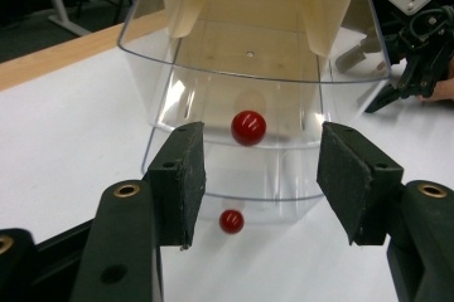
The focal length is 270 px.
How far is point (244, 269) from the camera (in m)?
0.19
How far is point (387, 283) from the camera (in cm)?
19.6
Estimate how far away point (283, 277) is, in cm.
19.2
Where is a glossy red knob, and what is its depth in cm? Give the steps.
Pixel: (231, 218)
Opposite edges: (220, 222), (244, 222)
Size in the image = 244 - 220 = 24 px
Physical size ≈ 1.6 cm
Distance from the camera = focal length × physical size / size in the image = 270 × 1.6 / 24 = 18.0 cm
